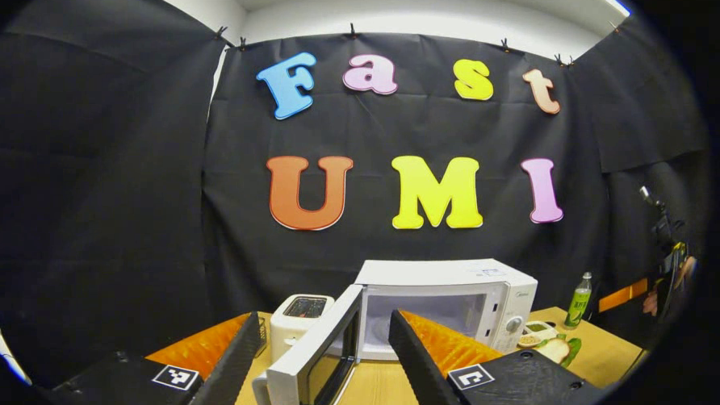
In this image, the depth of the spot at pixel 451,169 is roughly 0.92 m.
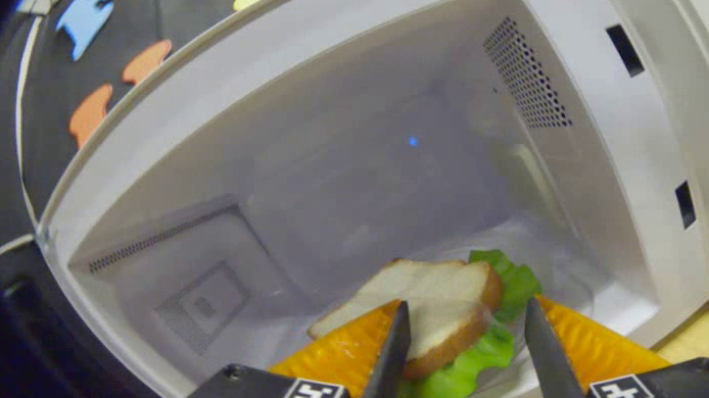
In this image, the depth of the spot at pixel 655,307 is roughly 0.10 m.
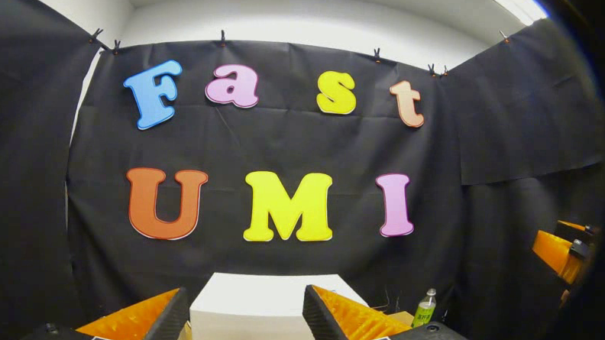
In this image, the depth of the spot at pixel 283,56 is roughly 1.05 m.
